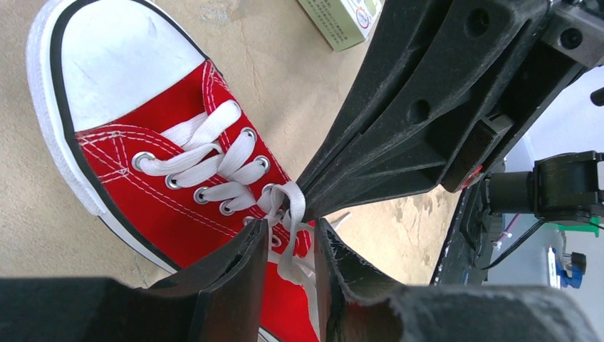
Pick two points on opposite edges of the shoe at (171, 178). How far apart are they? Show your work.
Actual span ~ 8.1 cm
Opposite edges: (106, 223), (251, 124)
Span in the image = sqrt((251 - 106)**2 + (223 - 124)**2) = 176 px
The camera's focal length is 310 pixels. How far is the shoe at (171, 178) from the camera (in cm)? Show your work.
Depth = focal length * actual span / span in the image = 310 * 8.1 / 176 = 14.3 cm
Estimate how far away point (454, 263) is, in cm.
40.3
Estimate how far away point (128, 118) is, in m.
0.127
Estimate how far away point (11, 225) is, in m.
0.131
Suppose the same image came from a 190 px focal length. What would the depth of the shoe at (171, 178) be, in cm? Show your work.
Depth = focal length * actual span / span in the image = 190 * 8.1 / 176 = 8.7 cm
